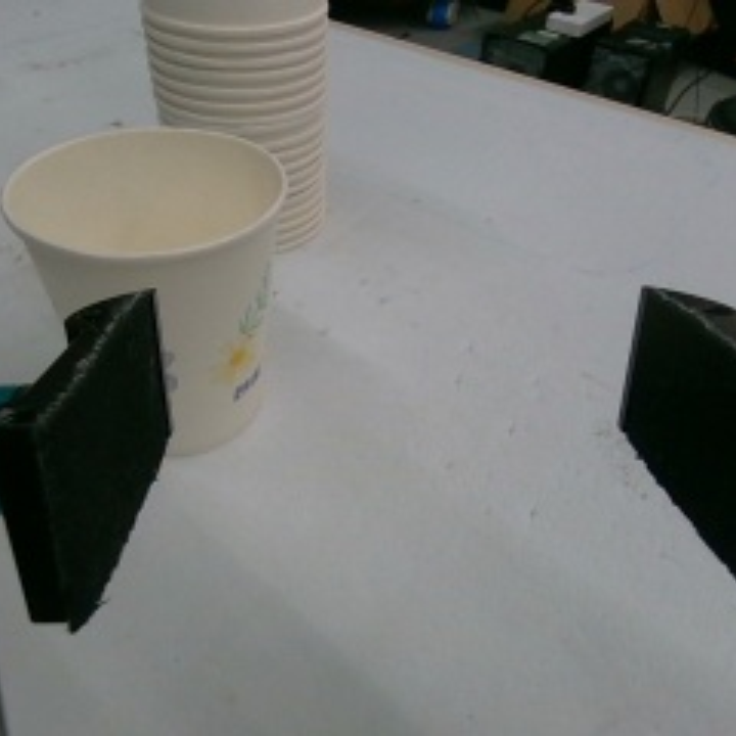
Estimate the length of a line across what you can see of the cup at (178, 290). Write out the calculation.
Physical size ≈ 5.9 cm
Opposite edges: (42, 276), (268, 300)
Apparent size = √((268 − 42)² + (300 − 276)²) = 227 px
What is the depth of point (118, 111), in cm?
40.5
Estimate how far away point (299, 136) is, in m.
0.27
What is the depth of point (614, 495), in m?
0.20
